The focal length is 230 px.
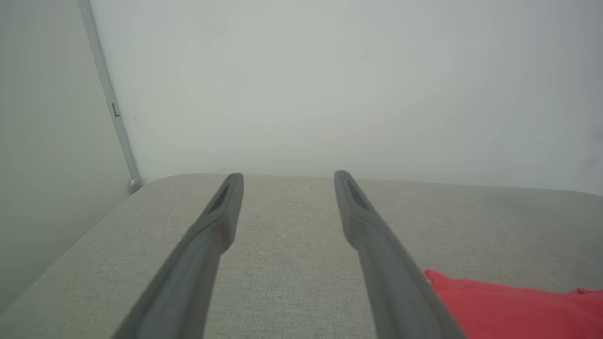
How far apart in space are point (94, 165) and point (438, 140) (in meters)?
0.904

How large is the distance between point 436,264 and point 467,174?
19.98 inches

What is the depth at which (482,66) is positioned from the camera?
1.804 ft

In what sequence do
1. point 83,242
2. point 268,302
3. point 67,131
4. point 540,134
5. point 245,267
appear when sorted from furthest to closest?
point 540,134, point 67,131, point 83,242, point 245,267, point 268,302

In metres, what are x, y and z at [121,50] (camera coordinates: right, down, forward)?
(-0.447, -0.280, 0.563)

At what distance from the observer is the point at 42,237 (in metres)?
0.447

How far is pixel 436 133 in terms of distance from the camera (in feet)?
2.054

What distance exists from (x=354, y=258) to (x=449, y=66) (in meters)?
0.529

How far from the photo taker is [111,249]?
309 mm

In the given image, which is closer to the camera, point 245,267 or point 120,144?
point 245,267

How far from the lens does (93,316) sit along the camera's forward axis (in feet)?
0.738

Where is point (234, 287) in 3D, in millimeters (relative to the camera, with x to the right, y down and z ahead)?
(-74, 142, 258)

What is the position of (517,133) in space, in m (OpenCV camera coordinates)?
(0.601, -0.079, 0.617)

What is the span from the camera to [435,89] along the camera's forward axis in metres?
0.579

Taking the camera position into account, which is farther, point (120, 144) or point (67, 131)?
point (120, 144)

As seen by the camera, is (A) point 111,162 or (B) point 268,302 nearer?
(B) point 268,302

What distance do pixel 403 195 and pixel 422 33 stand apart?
14.98 inches

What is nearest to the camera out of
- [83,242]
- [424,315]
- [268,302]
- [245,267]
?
[424,315]

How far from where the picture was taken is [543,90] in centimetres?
56.6

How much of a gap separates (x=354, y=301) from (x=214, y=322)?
0.146 metres

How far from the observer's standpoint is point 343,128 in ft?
2.074

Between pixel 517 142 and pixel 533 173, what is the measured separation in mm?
135

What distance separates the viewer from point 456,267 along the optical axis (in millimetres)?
290
